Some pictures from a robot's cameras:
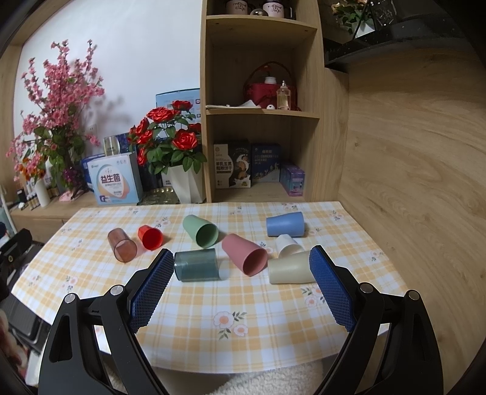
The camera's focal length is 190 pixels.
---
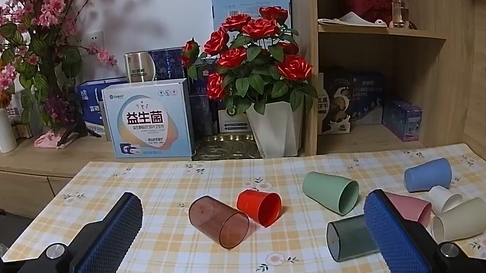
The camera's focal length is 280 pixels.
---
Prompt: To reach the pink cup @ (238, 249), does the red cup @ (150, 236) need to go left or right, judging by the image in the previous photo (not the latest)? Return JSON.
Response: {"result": "right"}

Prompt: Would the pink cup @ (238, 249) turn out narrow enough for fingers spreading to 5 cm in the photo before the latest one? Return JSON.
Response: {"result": false}

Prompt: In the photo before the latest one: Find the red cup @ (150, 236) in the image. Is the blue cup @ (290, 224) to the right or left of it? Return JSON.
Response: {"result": "right"}

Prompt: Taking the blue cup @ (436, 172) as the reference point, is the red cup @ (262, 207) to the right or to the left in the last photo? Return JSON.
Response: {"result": "left"}

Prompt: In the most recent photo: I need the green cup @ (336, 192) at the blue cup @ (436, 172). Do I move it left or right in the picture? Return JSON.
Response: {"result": "right"}

